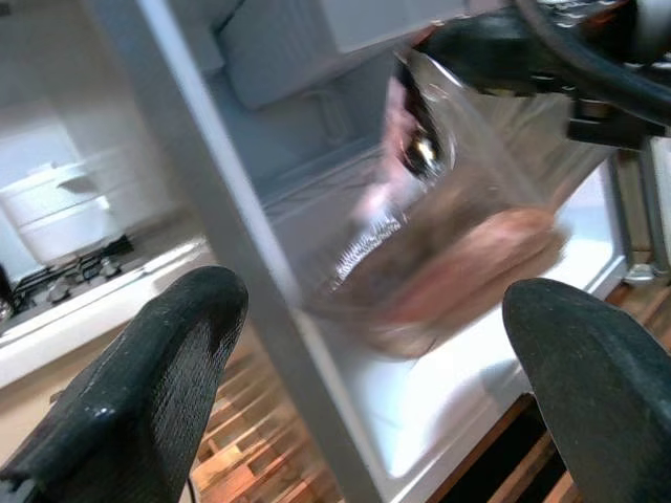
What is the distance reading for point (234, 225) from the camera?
0.222 m

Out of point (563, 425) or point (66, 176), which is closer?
point (563, 425)

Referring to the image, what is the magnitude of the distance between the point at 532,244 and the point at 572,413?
0.379 feet

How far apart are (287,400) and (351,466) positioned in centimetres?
7.0

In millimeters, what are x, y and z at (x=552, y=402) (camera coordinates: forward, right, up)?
(83, 43, -30)

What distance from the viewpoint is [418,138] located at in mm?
189

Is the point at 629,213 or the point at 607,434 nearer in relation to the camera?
the point at 607,434

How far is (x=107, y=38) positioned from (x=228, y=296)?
0.539 ft

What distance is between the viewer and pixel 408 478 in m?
0.309

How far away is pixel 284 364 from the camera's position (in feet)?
0.799

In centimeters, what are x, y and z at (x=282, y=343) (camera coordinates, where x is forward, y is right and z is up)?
(24.1, -3.1, -5.2)

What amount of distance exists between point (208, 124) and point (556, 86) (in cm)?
14.6

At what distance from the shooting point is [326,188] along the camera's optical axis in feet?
1.462

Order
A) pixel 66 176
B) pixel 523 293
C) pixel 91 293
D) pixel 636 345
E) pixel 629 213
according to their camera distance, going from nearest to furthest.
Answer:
pixel 636 345
pixel 523 293
pixel 629 213
pixel 91 293
pixel 66 176

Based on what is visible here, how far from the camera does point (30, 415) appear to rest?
1.797 feet

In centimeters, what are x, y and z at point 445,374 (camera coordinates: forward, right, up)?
(36.5, 9.3, -10.5)

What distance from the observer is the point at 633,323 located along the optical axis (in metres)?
0.072

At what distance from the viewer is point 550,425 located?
0.085 meters

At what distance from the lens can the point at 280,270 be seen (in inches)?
8.81

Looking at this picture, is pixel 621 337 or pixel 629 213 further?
pixel 629 213

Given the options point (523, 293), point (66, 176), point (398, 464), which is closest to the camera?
point (523, 293)

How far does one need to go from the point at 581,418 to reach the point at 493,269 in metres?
0.112
